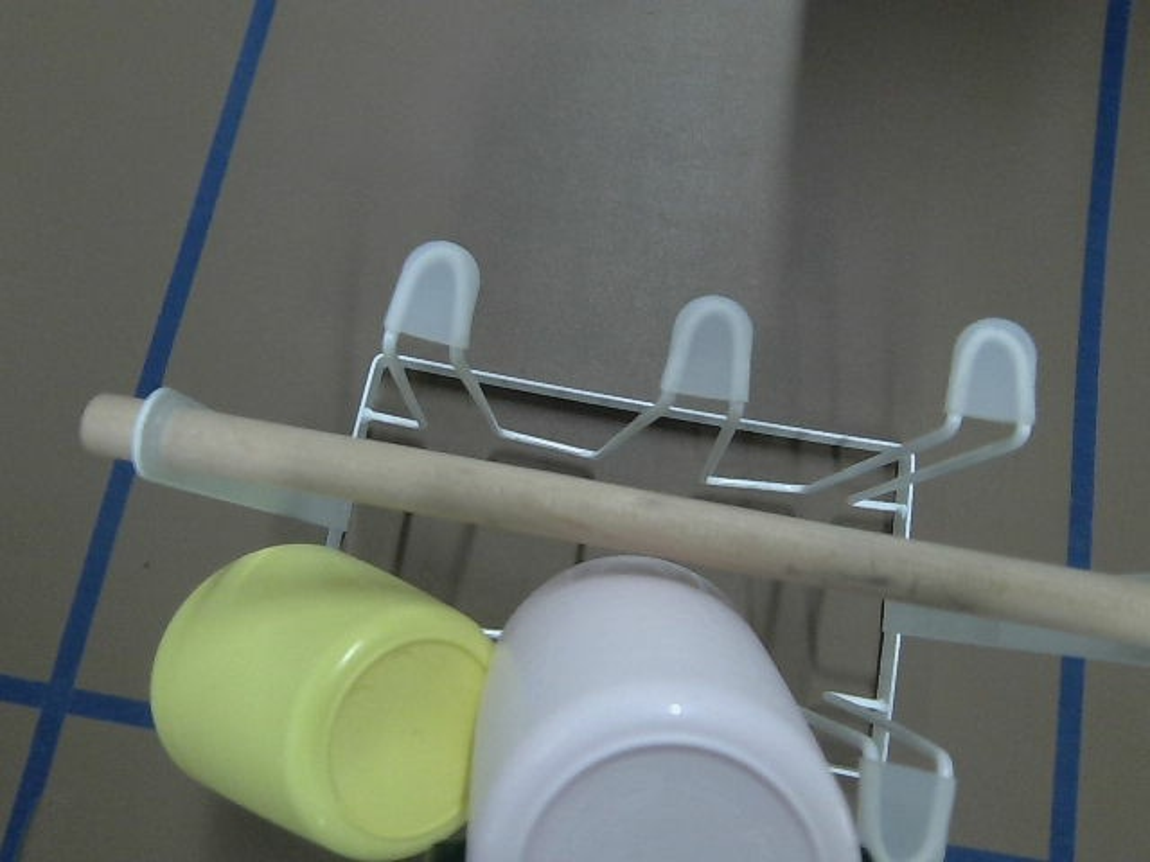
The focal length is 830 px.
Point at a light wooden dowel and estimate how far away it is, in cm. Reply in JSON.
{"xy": [593, 523], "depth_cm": 17.2}
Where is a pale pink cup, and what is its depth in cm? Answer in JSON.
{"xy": [681, 756], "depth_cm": 15.5}
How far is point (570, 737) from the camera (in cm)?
15.6
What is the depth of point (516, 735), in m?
0.16
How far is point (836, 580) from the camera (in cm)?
17.1
